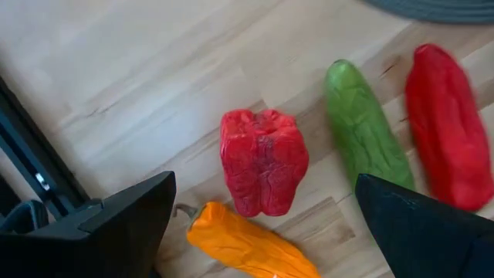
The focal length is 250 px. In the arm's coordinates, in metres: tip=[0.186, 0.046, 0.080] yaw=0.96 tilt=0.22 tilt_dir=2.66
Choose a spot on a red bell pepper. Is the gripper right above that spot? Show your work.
Red bell pepper: pixel (262, 161)
Going straight down, the gripper lands at: (267, 163)
Error right in the image ≈ -0.003 m
Error up in the image ≈ 0.000 m
Image right, in the arm's axes = (cos(yaw), sin(yaw)) = (cos(0.96), sin(0.96)) = (0.574, 0.819)
Image up, in the arm's axes = (-sin(yaw), cos(yaw)) = (-0.819, 0.574)
Move = error right × image right + error up × image up = -0.003 × (0.574, 0.819) + 0.000 × (-0.819, 0.574) = (-0.002, -0.002) m
Goal = tip + move = (0.186, 0.046) + (-0.002, -0.002) = (0.184, 0.044) m
Distance to move = √((-0.002)² + (-0.002)²) = 0.003 m
Lined up (within 0.02 m)? 0.003 < 0.02, so yes
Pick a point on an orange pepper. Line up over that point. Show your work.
Orange pepper: pixel (241, 247)
Going straight down, the gripper lands at: (267, 163)
Error right in the image ≈ -0.018 m
Error up in the image ≈ -0.071 m
Image right, in the arm's axes = (cos(yaw), sin(yaw)) = (cos(0.96), sin(0.96)) = (0.574, 0.819)
Image up, in the arm's axes = (-sin(yaw), cos(yaw)) = (-0.819, 0.574)
Move = error right × image right + error up × image up = -0.018 × (0.574, 0.819) + (-0.071) × (-0.819, 0.574) = (0.048, -0.055) m
Goal = tip + move = (0.186, 0.046) + (0.048, -0.055) = (0.234, -0.009) m
Distance to move = √(0.048² + (-0.055)²) = 0.073 m
Already lined up (within 0.02 m)? 0.073 ≥ 0.02, so no
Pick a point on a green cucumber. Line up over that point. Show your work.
Green cucumber: pixel (363, 127)
Going straight down, the gripper lands at: (267, 163)
Error right in the image ≈ 0.065 m
Error up in the image ≈ 0.020 m
Image right, in the arm's axes = (cos(yaw), sin(yaw)) = (cos(0.96), sin(0.96)) = (0.574, 0.819)
Image up, in the arm's axes = (-sin(yaw), cos(yaw)) = (-0.819, 0.574)
Move = error right × image right + error up × image up = 0.065 × (0.574, 0.819) + 0.020 × (-0.819, 0.574) = (0.021, 0.065) m
Goal = tip + move = (0.186, 0.046) + (0.021, 0.065) = (0.207, 0.111) m
Distance to move = √(0.021² + 0.065²) = 0.068 m
Already lined up (within 0.02 m)? 0.068 ≥ 0.02, so no
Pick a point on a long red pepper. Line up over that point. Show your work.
Long red pepper: pixel (448, 127)
Going straight down, the gripper lands at: (267, 163)
Error right in the image ≈ 0.127 m
Error up in the image ≈ 0.019 m
Image right, in the arm's axes = (cos(yaw), sin(yaw)) = (cos(0.96), sin(0.96)) = (0.574, 0.819)
Image up, in the arm's axes = (-sin(yaw), cos(yaw)) = (-0.819, 0.574)
Move = error right × image right + error up × image up = 0.127 × (0.574, 0.819) + 0.019 × (-0.819, 0.574) = (0.057, 0.115) m
Goal = tip + move = (0.186, 0.046) + (0.057, 0.115) = (0.243, 0.161) m
Distance to move = √(0.057² + 0.115²) = 0.128 m
Already lined up (within 0.02 m)? 0.128 ≥ 0.02, so no
